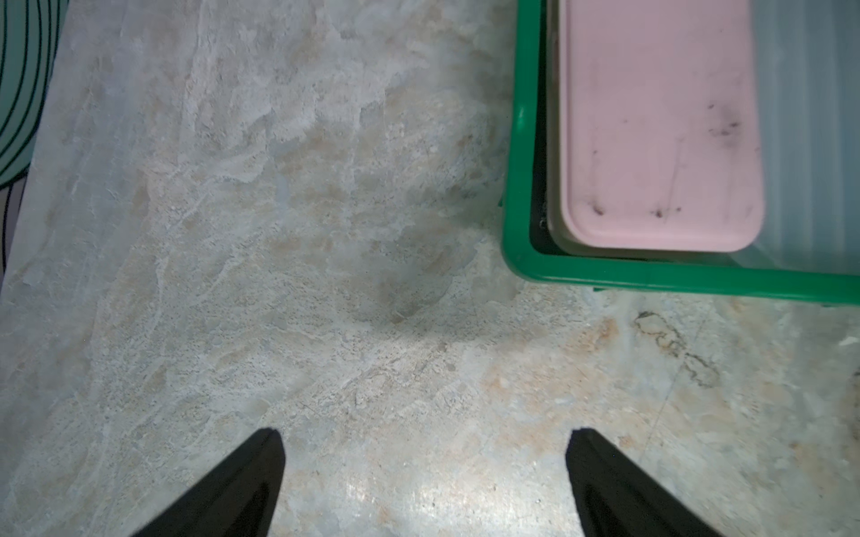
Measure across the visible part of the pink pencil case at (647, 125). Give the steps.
Physical span ≈ 10.2 cm
Endpoints: (547, 125), (758, 125)
Apparent span = 758 − 547 = 211 px
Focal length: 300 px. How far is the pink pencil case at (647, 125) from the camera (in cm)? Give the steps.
Distance from the camera = focal length × physical span ÷ apparent span = 300 × 10.2 ÷ 211 = 14.5 cm
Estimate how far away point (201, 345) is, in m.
0.209
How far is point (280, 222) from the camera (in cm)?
21.5
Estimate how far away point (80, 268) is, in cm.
22.4
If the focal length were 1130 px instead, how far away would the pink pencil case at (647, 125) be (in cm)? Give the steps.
Distance from the camera = focal length × physical span ÷ apparent span = 1130 × 10.2 ÷ 211 = 54.6 cm
